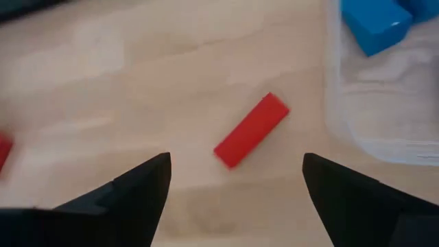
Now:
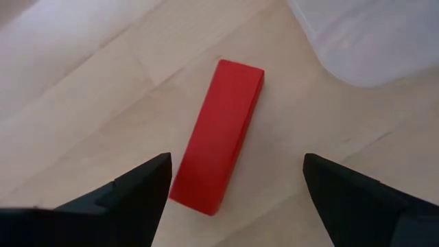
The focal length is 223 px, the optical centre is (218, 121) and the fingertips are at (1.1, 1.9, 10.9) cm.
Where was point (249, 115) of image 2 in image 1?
[271, 128]
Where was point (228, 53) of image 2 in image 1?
[274, 86]
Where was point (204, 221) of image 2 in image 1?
[225, 172]
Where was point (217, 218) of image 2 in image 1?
[232, 173]
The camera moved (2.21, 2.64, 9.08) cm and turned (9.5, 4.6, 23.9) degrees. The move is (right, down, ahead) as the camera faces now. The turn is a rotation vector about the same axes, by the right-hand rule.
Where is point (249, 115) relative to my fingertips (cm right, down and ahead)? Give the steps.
Match in image 1: (271, 128)
Lens distortion: small
Without the rotation = (271, 128) rotated by (-9.5, -4.6, -23.9) degrees = (259, 146)
Shift in y = 146 - 115 = 31 px
Pixels from centre = 146 - 121 = 25 px
Depth = (focal length * move down - pixels from centre * move ahead) / shift = (223 * 2.64 - 25 * 9.08) / 31 = (588.72 - 227) / 31 = 361.72 / 31 = 11.7 cm
Right of the camera = (x - centre x) * depth / focal length = (249 - 218) * 11.7 / 223 = 1.6 cm
Down from the camera = (y - centre y) * depth / focal length = (115 - 121) * 11.7 / 223 = -0.3 cm
From the fingertips = (right, down, depth) - fingertips = (1.6, -0.3, 11.7) - (1.1, 1.9, 10.9) = (0.5, -2.2, 0.8) cm
Between the fingers? maybe
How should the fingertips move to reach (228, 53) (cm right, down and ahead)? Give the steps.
Match in image 1: (274, 86)
Lens distortion: small
Without the rotation = (274, 86) rotated by (-9.5, -4.6, -23.9) degrees = (244, 107)
Shift in y = 107 - 53 = 54 px
Pixels from centre = 107 - 121 = -14 px
Depth = (focal length * move down - pixels from centre * move ahead) / shift = (223 * 2.64 - (-14) * 9.08) / 54 = (588.72 - (-127.12)) / 54 = 715.84 / 54 = 13.3 cm
Right of the camera = (x - centre x) * depth / focal length = (228 - 218) * 13.3 / 223 = 0.6 cm
Down from the camera = (y - centre y) * depth / focal length = (53 - 121) * 13.3 / 223 = -4.1 cm
From the fingertips = (right, down, depth) - fingertips = (0.6, -4.1, 13.3) - (1.1, 1.9, 10.9) = (-0.5, -6.0, 2.4) cm
Between the fingers? no
